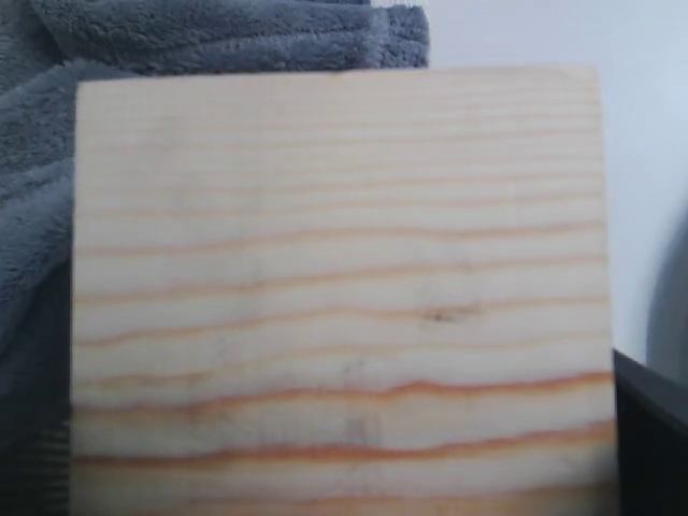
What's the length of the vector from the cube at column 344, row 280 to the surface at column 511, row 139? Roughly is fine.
1 inch

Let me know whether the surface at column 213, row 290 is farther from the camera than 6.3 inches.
nope

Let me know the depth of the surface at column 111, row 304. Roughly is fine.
3 inches

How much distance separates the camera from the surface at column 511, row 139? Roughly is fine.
3 inches

